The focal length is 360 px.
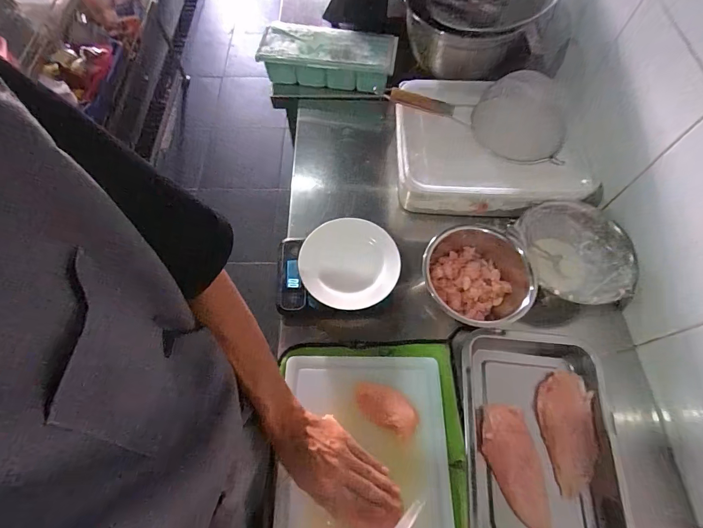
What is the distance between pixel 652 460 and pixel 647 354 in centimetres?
18.4

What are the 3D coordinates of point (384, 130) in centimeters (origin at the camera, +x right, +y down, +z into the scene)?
(8.2, -33.1, 89.9)

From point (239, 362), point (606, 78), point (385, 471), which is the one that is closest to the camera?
point (239, 362)

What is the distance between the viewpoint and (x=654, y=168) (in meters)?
0.57

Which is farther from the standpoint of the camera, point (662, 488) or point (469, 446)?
point (662, 488)

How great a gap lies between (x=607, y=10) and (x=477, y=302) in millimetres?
647

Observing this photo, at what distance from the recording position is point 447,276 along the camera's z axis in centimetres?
62.8

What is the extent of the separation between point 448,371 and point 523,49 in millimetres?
658

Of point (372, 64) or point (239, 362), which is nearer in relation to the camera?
point (239, 362)

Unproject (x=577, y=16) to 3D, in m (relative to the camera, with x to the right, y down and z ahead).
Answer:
(0.481, -0.527, 0.772)

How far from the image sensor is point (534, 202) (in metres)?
0.66

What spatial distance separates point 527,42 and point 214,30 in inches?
92.42

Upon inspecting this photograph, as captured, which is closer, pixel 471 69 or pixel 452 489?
pixel 452 489

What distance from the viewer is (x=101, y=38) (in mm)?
1482

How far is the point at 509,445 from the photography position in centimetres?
51.7

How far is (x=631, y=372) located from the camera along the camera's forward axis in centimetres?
66.3

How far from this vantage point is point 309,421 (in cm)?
48.6

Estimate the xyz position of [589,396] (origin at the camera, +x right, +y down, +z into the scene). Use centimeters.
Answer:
(35.5, 19.7, 54.1)

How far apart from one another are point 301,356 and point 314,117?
60.4 centimetres

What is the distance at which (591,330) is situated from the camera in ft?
2.24

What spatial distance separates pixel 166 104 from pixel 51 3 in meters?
0.89

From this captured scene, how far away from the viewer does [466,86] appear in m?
0.74

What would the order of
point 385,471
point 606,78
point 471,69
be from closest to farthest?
point 385,471 → point 606,78 → point 471,69
